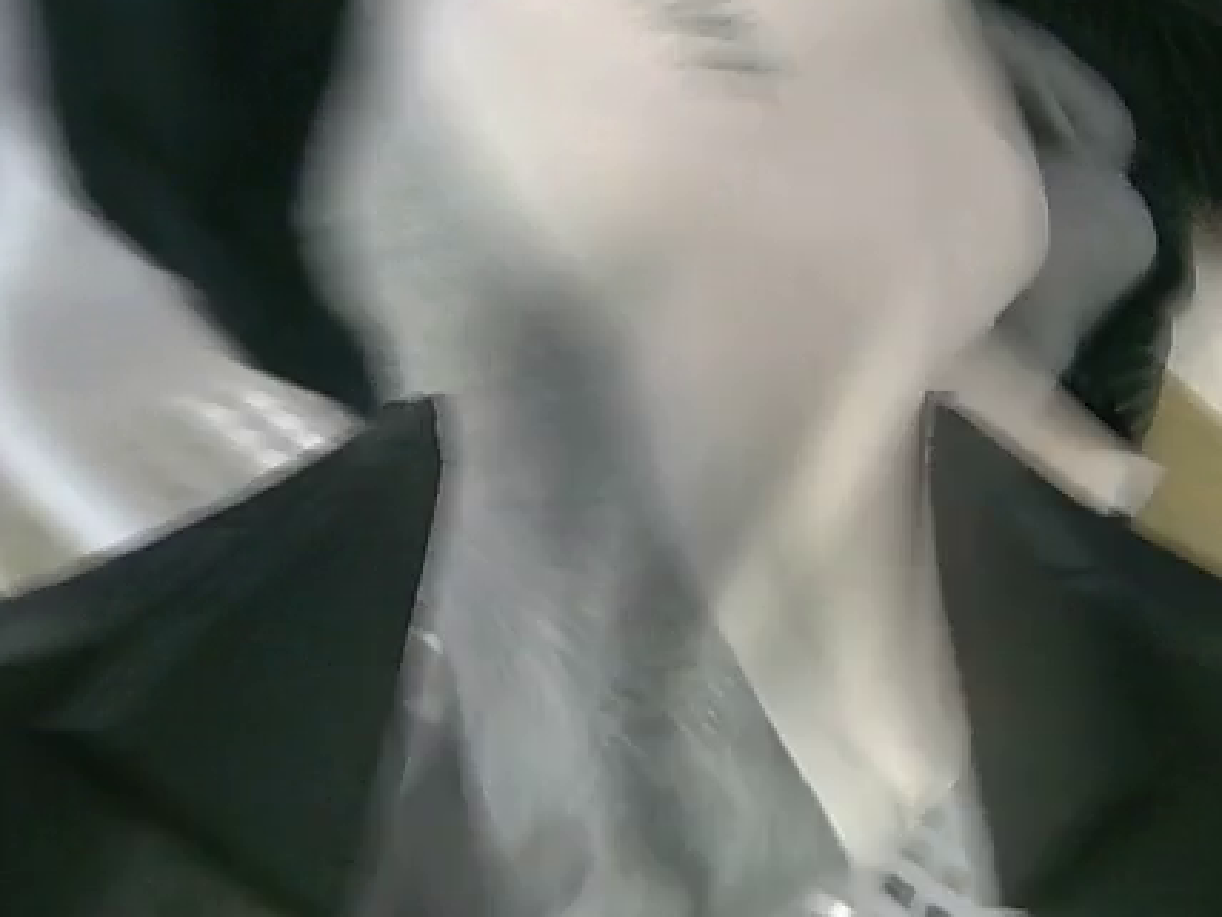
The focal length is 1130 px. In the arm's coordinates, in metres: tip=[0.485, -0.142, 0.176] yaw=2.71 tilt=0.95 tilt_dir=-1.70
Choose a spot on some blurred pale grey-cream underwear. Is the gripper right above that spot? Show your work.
Blurred pale grey-cream underwear: at (669, 247)
Where the gripper would land: (834, 395)
Offset right in the image: about -0.012 m
Offset up in the image: about 0.026 m
Image right, in the arm's axes = (cos(yaw), sin(yaw)) = (cos(2.71), sin(2.71)) = (-0.908, 0.418)
Image up, in the arm's axes = (-sin(yaw), cos(yaw)) = (-0.418, -0.908)
Move = offset right * image right + offset up * image up = -0.012 * (-0.908, 0.418) + 0.026 * (-0.418, -0.908) = (0.000, -0.029) m
Target = tip + move = (0.485, -0.142) + (0.000, -0.029) = (0.485, -0.171) m
Distance to move = sqrt(0.000^2 + (-0.029)^2) = 0.029 m
Lined up (within 0.02 m)? 0.029 >= 0.02, so no
